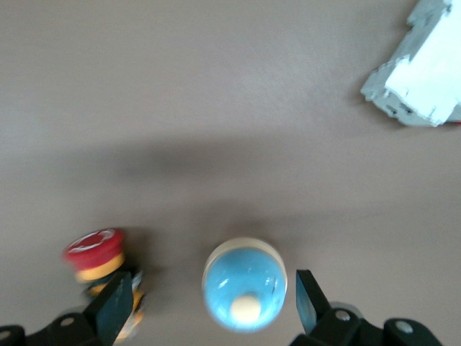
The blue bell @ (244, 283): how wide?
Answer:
I'd estimate 6.1 cm.
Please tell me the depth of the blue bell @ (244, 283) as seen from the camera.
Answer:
18.4 cm, roughly.
